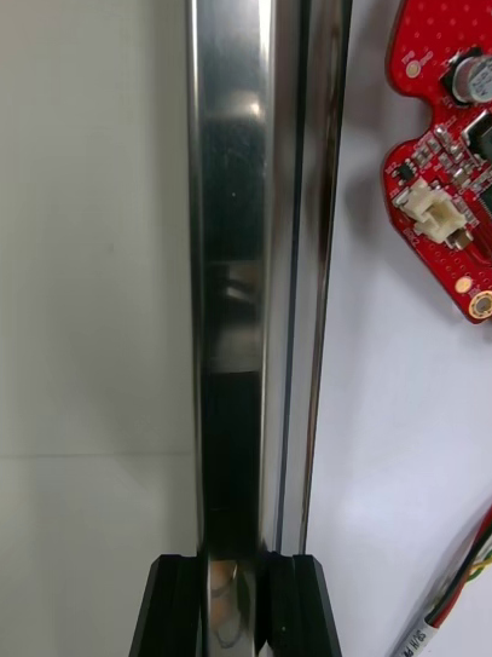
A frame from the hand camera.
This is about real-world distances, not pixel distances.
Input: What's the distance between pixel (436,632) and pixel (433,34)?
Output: 143 millimeters.
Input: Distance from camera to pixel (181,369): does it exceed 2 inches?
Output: Yes.
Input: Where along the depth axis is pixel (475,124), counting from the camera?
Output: 74 millimeters.
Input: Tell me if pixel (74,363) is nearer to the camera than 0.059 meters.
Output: No.
